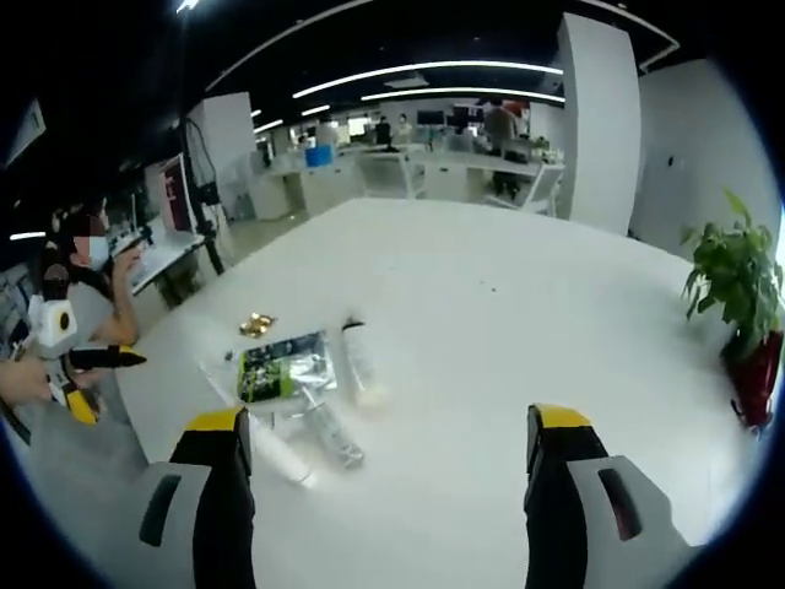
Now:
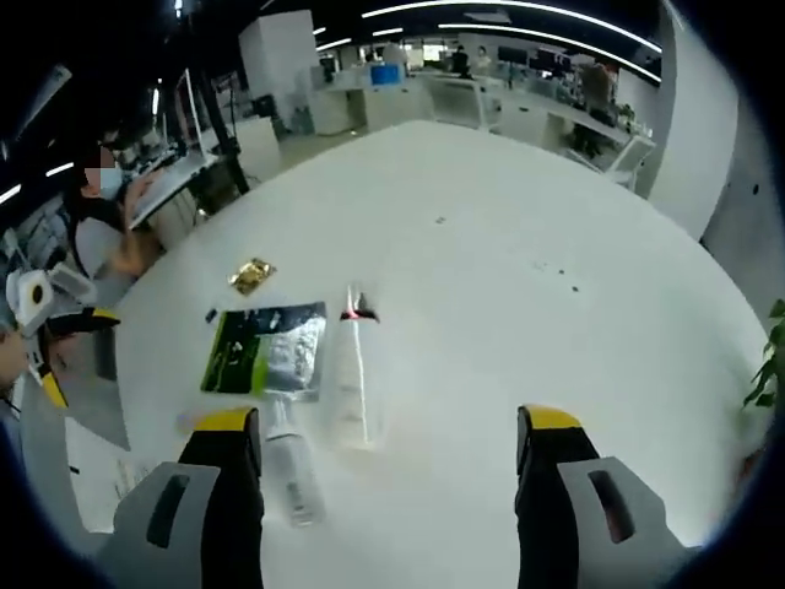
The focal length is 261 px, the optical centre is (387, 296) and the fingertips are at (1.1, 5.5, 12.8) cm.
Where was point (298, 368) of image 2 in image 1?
[317, 373]
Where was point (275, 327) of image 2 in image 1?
[290, 352]
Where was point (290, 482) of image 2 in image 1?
[333, 431]
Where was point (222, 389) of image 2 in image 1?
[255, 399]
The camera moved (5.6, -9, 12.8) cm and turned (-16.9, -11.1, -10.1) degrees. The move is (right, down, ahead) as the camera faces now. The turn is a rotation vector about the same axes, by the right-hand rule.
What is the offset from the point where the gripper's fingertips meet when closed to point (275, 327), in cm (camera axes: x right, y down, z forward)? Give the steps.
In image 1: (290, 352)
Lens distortion: small
With the camera's turn undone = (290, 352) rotated by (16.9, 11.1, 10.1) degrees = (344, 261)
Shift in x = 344 - 275 = 69 px
Pixels from centre = 344 - 387 = -43 px
Depth = (focal length * move right - pixels from centre * move ahead) / shift = (261 * 5.6 - (-43) * 12.8) / 69 = (1461.6 - (-550.4)) / 69 = 2012 / 69 = 29.2 cm
Right of the camera ≈ -13.5 cm
Down from the camera ≈ 3.7 cm
From the fingertips = (right, down, depth) - fingertips = (-13.5, 3.7, 29.2) - (1.1, 5.5, 12.8) = (-14.6, -1.8, 16.4) cm
Would closing now pinch that exact spot? no
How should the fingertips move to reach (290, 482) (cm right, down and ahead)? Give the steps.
In image 1: (333, 431)
Lens distortion: too large to triangulate
Depth by eye ≈ 15.9 cm
Right of the camera ≈ -7.9 cm
Down from the camera ≈ 15.0 cm
From the fingertips = (right, down, depth) - fingertips = (-7.9, 15.0, 15.9) - (1.1, 5.5, 12.8) = (-9.0, 9.5, 3.1) cm
Would closing now pinch that exact spot? no
